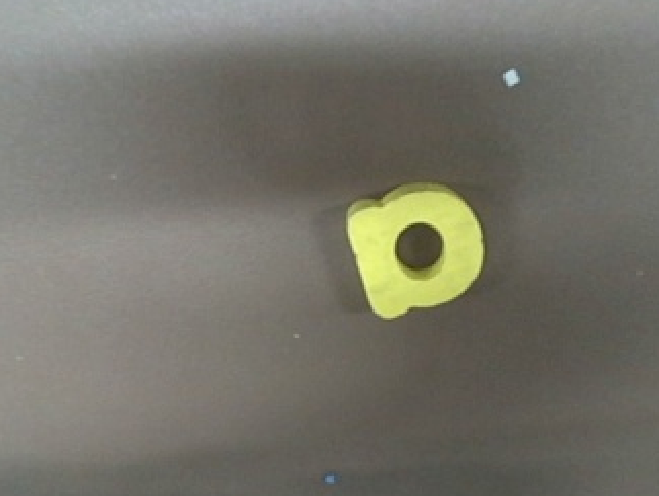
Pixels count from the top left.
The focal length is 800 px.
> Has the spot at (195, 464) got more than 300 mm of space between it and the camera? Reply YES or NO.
NO
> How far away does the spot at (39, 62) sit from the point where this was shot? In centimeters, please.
approx. 15.3 cm
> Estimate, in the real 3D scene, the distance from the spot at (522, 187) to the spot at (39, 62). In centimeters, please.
approx. 9.9 cm
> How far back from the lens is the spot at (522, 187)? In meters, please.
approx. 0.165 m
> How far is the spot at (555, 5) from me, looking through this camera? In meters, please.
approx. 0.155 m
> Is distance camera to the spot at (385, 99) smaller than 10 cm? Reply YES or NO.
NO
